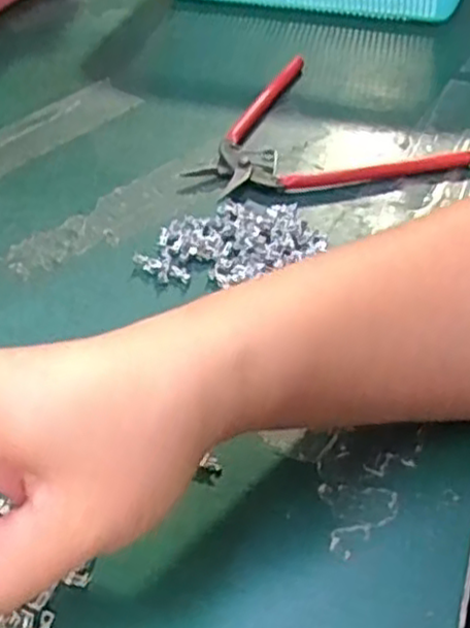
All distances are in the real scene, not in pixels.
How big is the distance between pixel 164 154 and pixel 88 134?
5.3 cm

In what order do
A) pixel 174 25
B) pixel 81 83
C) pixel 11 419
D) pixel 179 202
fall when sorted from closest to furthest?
pixel 11 419 → pixel 179 202 → pixel 81 83 → pixel 174 25

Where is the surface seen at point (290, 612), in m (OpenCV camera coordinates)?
(0.018, 0.097, 0.243)

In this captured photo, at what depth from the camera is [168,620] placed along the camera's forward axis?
24.4 centimetres

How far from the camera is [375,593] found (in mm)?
245

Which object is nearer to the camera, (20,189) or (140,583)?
(140,583)

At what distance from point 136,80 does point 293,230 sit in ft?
0.624

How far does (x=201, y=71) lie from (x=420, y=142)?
0.516ft

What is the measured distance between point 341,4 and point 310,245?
0.777 feet

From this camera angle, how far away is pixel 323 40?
1.685 feet

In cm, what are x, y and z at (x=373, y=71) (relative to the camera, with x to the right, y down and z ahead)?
(8.6, -15.1, 47.5)

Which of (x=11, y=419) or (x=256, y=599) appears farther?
(x=256, y=599)

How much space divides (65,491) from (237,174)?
9.49 inches

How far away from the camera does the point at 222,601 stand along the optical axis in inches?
9.74

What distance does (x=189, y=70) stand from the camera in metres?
0.496

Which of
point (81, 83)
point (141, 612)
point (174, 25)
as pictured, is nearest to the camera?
point (141, 612)

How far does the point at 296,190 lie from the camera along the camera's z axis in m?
0.391

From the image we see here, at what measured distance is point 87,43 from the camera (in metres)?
0.527

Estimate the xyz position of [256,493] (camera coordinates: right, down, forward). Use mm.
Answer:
(8, 66, 275)

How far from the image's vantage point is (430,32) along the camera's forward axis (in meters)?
0.505

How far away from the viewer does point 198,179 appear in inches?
16.04

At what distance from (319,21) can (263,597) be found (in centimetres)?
41.2

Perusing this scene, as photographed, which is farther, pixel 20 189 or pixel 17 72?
pixel 17 72
